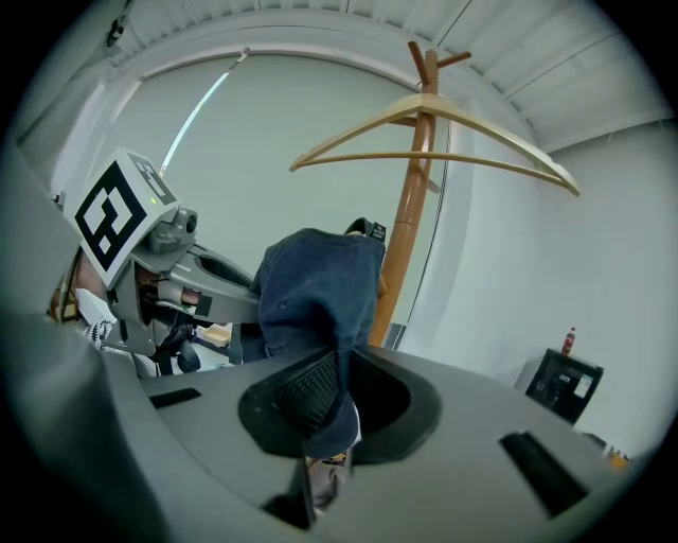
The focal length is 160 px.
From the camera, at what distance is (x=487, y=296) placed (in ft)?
2.140

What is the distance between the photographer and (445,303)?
0.674 metres

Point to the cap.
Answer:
(319,298)

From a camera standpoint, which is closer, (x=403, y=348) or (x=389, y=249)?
(x=389, y=249)

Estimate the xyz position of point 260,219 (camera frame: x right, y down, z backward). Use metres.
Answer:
(-0.414, -0.249, -0.731)

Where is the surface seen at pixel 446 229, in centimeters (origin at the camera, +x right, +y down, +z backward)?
(58.4, -22.1, -79.8)

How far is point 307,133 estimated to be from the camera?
2.401 ft

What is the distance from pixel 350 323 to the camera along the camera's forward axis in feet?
0.332

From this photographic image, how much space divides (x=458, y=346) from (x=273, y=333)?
35.48 inches

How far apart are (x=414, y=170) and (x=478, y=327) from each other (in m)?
0.882

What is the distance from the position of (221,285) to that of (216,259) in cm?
5.6

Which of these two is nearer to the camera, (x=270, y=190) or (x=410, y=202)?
(x=410, y=202)

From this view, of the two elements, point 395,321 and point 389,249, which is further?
point 395,321

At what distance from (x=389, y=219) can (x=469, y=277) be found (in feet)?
1.643

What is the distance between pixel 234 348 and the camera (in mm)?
768

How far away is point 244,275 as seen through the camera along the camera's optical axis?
6.47 inches

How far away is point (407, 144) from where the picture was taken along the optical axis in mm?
809

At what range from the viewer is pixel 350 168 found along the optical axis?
771mm
